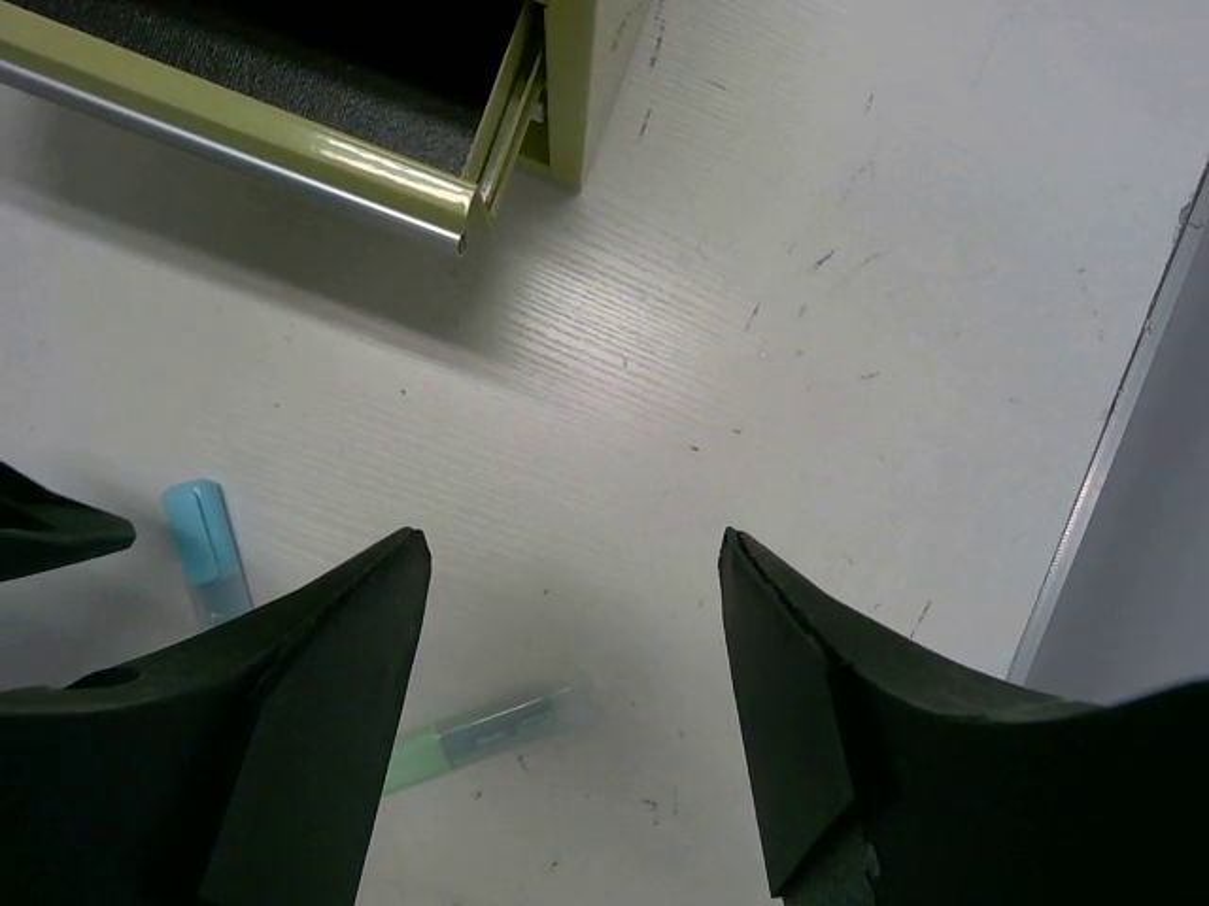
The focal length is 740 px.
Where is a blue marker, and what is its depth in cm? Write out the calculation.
Location: (195, 504)
Edge pixels: (183, 559), (235, 544)
Size in pixels = sqrt((235 - 183)**2 + (559 - 544)**2) = 54 px
True size ~ 2.3 cm
Distance = focal length * true size / size in pixels = 740 * 2.3 / 54 = 31.5 cm
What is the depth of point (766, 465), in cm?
35.8
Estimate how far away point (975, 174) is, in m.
0.36
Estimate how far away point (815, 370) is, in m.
0.36
